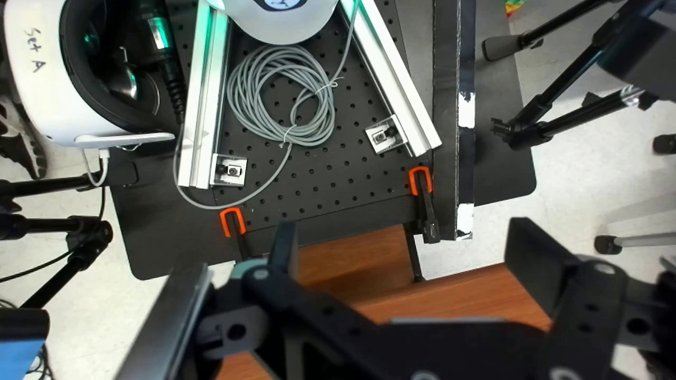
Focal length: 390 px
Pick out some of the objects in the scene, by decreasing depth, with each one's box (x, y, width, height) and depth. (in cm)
1. black tripod: [0, 162, 139, 52]; 55.5 cm
2. orange and black clamp: [220, 207, 30, 56]; 54.6 cm
3. coiled gray cable: [173, 0, 188, 210]; 53.8 cm
4. orange and black clamp: [408, 166, 33, 77]; 53.5 cm
5. silver aluminum rail: [340, 0, 102, 156]; 52.5 cm
6. silver aluminum rail: [178, 0, 53, 189]; 52.2 cm
7. black tripod: [0, 214, 112, 95]; 50.3 cm
8. black tripod: [482, 0, 187, 149]; 47.1 cm
9. white VR headset: [4, 0, 171, 148]; 40.2 cm

